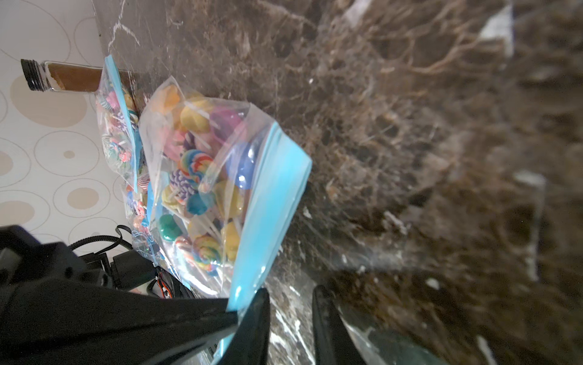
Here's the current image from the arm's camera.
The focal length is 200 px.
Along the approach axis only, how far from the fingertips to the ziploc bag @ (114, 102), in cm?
22.6 centimeters
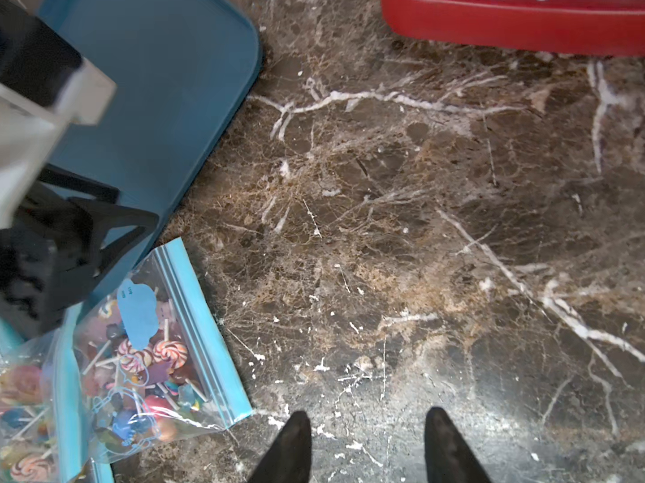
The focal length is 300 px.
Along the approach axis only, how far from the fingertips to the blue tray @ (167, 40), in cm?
27.5 centimeters
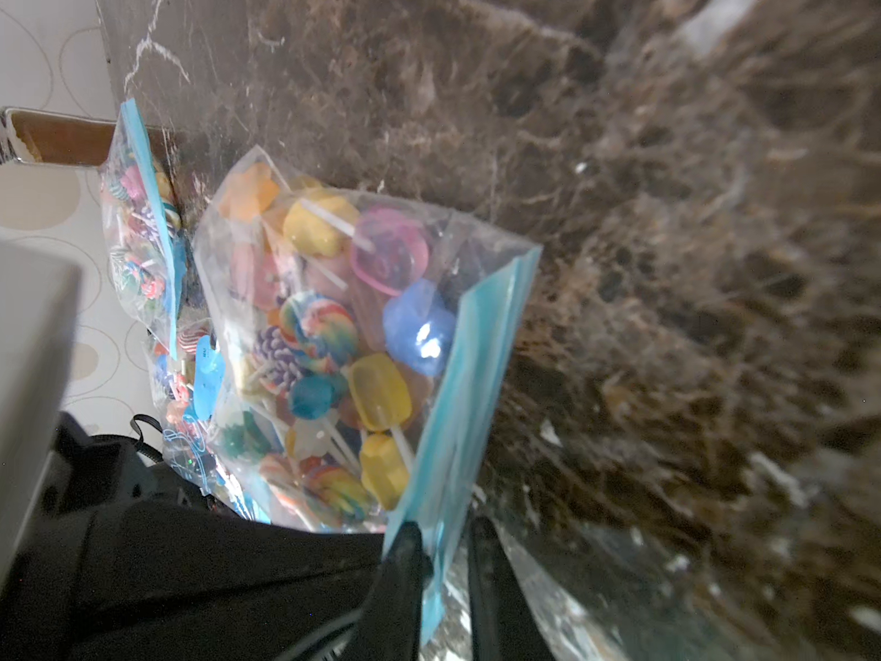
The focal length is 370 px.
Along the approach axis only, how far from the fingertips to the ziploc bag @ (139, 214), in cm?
21.6 centimeters
